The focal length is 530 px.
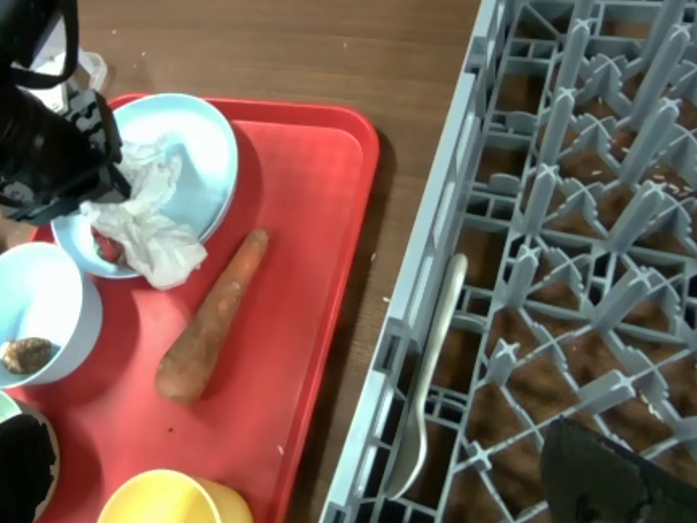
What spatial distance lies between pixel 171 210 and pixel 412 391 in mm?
235

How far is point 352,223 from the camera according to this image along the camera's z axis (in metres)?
0.396

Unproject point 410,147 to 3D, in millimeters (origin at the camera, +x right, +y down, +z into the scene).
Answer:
(49, -92, 429)

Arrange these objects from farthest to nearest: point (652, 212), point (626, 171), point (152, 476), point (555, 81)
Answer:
point (555, 81) → point (626, 171) → point (652, 212) → point (152, 476)

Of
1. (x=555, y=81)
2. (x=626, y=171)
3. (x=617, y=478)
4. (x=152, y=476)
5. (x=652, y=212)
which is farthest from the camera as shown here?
(x=555, y=81)

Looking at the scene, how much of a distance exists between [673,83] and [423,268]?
0.234 m

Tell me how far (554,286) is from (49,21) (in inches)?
13.77

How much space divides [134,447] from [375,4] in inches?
17.38

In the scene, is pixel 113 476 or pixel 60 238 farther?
pixel 60 238

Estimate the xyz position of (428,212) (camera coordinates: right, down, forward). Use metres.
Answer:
(0.043, -0.027, 0.295)

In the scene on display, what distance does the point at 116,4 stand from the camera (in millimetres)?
571

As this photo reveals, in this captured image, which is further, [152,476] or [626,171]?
[626,171]

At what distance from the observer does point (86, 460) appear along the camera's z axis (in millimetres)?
380

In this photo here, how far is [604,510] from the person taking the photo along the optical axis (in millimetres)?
83

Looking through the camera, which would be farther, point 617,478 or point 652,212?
point 652,212

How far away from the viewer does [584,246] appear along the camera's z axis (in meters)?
0.360

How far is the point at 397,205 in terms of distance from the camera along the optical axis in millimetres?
412

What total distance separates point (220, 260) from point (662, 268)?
310mm

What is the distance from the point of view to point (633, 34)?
0.419 metres

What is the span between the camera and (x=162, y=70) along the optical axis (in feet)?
1.696

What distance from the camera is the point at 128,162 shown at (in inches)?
15.63

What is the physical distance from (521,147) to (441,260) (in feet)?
0.403

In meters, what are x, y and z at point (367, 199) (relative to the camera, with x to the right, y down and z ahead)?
(0.013, -0.047, 0.401)
